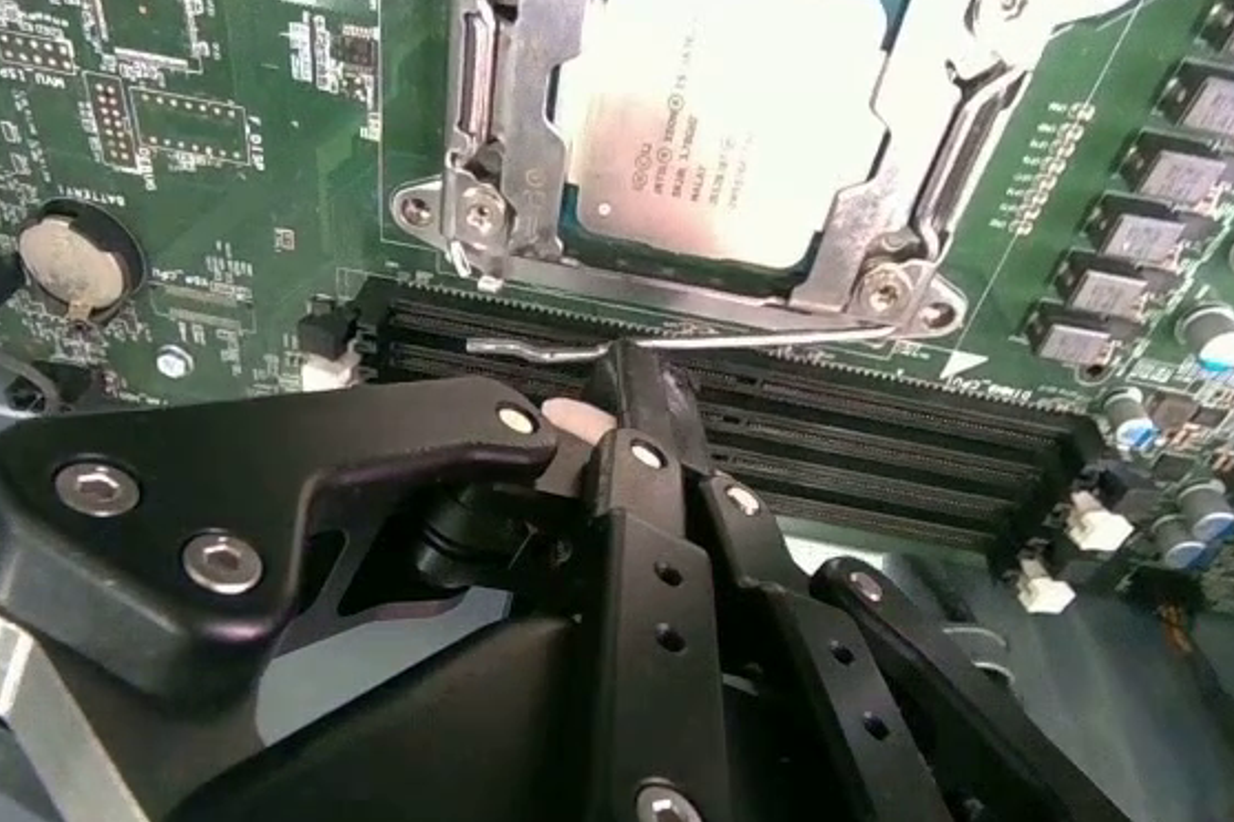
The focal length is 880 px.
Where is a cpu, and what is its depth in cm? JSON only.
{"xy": [746, 113], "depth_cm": 13.0}
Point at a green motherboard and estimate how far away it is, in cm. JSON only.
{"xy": [184, 135], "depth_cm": 15.3}
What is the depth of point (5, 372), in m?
0.20
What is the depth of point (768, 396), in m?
0.17
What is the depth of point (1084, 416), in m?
0.17
